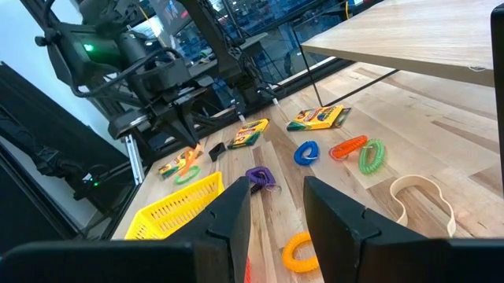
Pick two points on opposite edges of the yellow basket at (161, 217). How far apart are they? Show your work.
Physical size: about 15.4 cm
Opposite edges: (125, 237), (223, 188)
Size in the image = sqrt((223 - 125)^2 + (237 - 188)^2) = 110 px
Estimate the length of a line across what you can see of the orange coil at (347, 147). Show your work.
Physical size: about 5.9 cm
Opposite edges: (330, 156), (367, 138)
Size in the image = sqrt((367 - 330)^2 + (156 - 138)^2) = 41 px
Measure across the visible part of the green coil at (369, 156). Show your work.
Physical size: about 3.2 cm
Opposite edges: (359, 156), (384, 156)
Size in the image = 384 - 359 = 25 px
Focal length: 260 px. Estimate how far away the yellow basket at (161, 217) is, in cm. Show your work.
Distance = focal length * physical size / size in the image = 260 * 15.4 / 110 = 36.4 cm
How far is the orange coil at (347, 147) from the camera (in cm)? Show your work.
Distance = focal length * physical size / size in the image = 260 * 5.9 / 41 = 37.4 cm
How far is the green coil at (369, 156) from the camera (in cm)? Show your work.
Distance = focal length * physical size / size in the image = 260 * 3.2 / 25 = 33.3 cm
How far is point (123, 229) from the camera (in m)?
0.502
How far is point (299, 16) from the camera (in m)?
3.340
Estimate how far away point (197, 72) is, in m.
0.435
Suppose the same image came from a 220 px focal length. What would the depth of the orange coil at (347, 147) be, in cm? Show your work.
Distance = focal length * physical size / size in the image = 220 * 5.9 / 41 = 31.7 cm
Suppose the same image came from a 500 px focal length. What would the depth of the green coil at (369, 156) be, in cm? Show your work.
Distance = focal length * physical size / size in the image = 500 * 3.2 / 25 = 64.0 cm
